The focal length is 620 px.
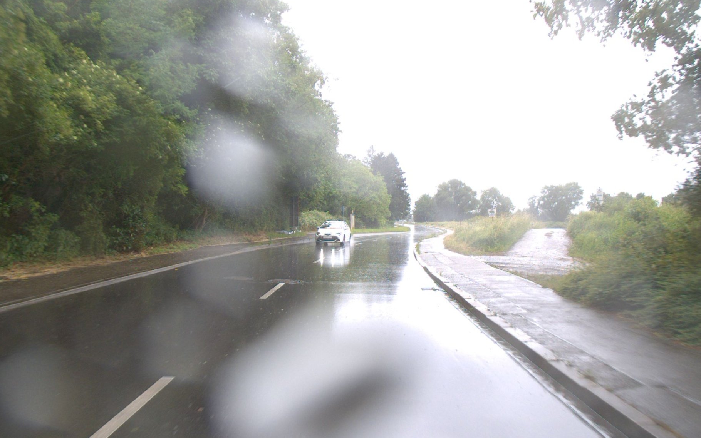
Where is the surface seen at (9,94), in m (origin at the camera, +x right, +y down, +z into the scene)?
(-5.94, -2.07, 10.90)

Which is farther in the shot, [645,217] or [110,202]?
[110,202]

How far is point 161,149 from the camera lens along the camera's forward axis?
67.3 ft

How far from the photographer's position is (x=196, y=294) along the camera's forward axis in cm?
2917

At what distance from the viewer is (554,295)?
1154cm

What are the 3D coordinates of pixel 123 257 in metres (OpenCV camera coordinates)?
(-7.68, 1.24, 21.12)

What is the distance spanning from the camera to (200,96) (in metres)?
31.1

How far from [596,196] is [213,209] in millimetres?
23283

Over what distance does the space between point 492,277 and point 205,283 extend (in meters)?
18.4

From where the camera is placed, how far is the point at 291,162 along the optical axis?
39.7 metres

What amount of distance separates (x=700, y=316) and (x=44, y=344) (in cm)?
1748

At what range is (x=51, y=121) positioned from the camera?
13999mm

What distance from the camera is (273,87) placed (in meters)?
28.4

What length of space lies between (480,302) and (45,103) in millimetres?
10162

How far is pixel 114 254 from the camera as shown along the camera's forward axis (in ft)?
68.9

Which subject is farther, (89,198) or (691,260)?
(89,198)

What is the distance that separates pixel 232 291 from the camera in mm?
34725

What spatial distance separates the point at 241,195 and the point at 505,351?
94.0 ft

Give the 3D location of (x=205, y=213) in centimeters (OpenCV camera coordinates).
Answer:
(-698, -26, 2989)

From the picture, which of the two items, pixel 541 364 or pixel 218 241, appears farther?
pixel 218 241

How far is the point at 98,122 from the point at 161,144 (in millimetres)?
3707

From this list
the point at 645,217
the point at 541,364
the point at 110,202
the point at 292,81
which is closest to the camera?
the point at 541,364

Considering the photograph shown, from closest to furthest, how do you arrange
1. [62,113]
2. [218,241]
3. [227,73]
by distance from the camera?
[62,113]
[227,73]
[218,241]
